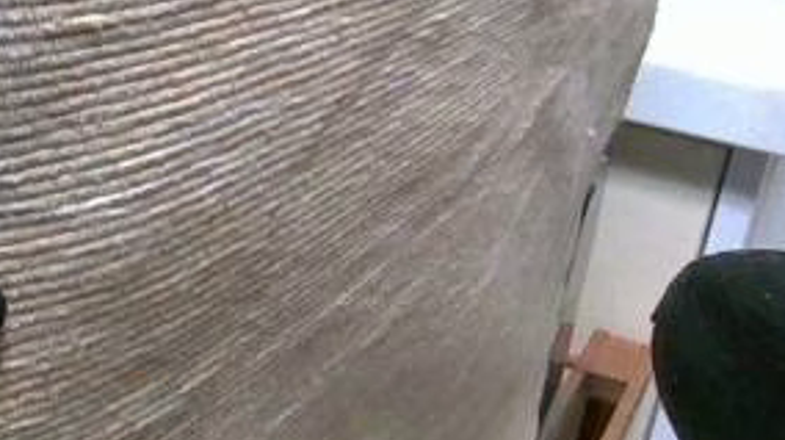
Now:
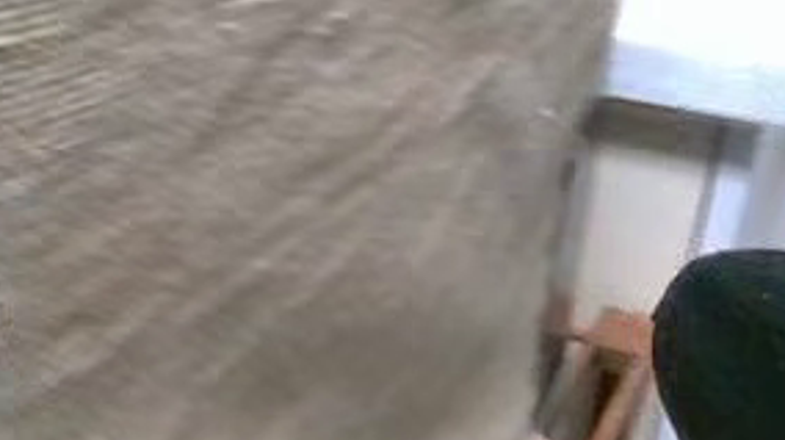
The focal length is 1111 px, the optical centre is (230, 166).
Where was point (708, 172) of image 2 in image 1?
[712, 201]
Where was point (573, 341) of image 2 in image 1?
[567, 368]
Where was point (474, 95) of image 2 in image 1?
[540, 112]
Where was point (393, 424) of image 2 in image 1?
out of view
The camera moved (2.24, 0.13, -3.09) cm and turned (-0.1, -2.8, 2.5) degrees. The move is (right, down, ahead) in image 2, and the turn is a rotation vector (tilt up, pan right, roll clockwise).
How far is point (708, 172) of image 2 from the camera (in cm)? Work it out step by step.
In image 1: (712, 201)
Lens distortion: small
With the camera's turn undone = (712, 201) rotated by (0.1, 2.8, -2.5) degrees = (779, 177)
Shift in x = 779 - 708 = 71 px
Pixels from centre = 779 - 230 = 549 px
Depth = (focal length · move right - pixels from centre · move ahead) / shift = (1111 · 2.24 - 549 · (-3.09)) / 71 = (2488.64 - (-1696.41)) / 71 = 4185.05 / 71 = 58.9 cm
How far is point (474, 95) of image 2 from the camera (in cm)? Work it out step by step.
In image 1: (540, 112)
Lens distortion: small
With the camera's turn undone = (540, 112) rotated by (0.1, 2.8, -2.5) degrees = (597, 94)
Shift in x = 597 - 474 = 123 px
Pixels from centre = 597 - 230 = 367 px
Depth = (focal length · move right - pixels from centre · move ahead) / shift = (1111 · 2.24 - 367 · (-3.09)) / 123 = (2488.64 - (-1134.03)) / 123 = 3622.67 / 123 = 29.5 cm
